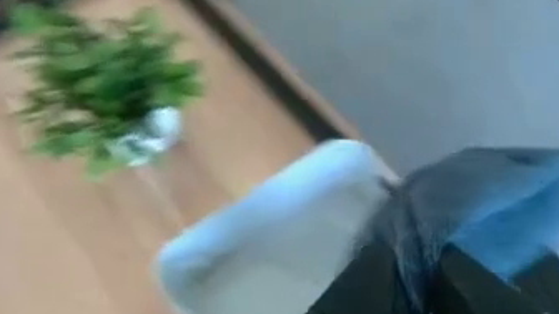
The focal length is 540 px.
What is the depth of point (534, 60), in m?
1.654
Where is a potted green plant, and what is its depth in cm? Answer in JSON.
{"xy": [115, 87], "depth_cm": 43.0}
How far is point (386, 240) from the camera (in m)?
0.105
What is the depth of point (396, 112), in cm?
157.7
